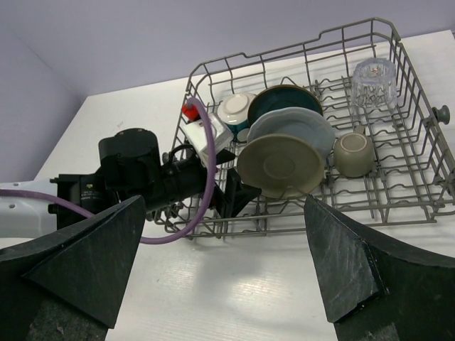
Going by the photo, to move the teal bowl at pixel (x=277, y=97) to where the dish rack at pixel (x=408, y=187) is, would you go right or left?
right
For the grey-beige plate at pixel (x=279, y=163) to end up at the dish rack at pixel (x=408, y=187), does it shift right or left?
right
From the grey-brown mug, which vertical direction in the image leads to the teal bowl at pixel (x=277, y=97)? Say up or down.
up
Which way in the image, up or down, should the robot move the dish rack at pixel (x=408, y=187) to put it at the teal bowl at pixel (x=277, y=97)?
up
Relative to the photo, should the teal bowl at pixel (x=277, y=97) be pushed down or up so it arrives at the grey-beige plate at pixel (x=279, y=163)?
down
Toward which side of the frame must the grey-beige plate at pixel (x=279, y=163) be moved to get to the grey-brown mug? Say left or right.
right
